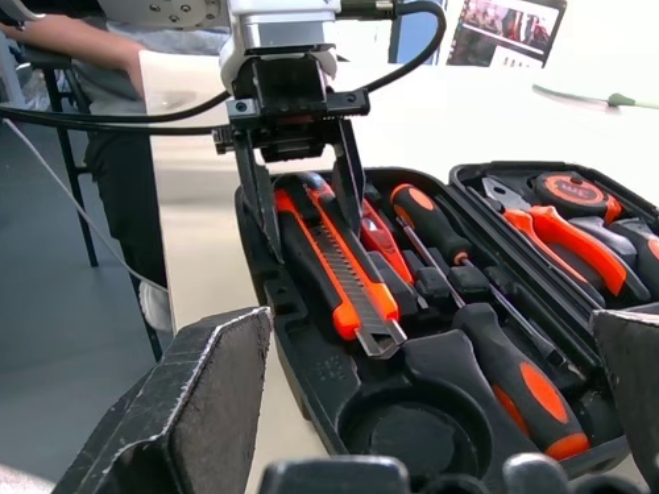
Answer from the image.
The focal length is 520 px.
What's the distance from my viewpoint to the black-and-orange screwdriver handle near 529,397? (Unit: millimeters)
218

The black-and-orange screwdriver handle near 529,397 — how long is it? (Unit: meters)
0.083

